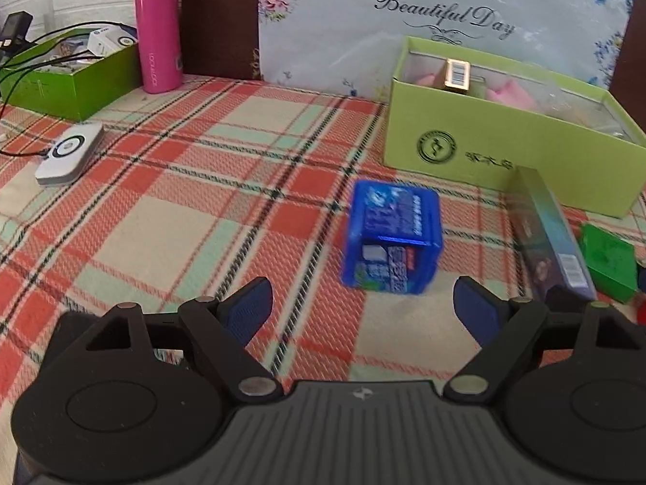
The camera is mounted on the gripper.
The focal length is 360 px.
- depth reading for the blue box at x=395, y=225: 21.0 centimeters.
- the blue box at x=395, y=225 aperture needed: 5.6 centimeters.
- depth of the green box at x=451, y=136: 30.7 centimeters.
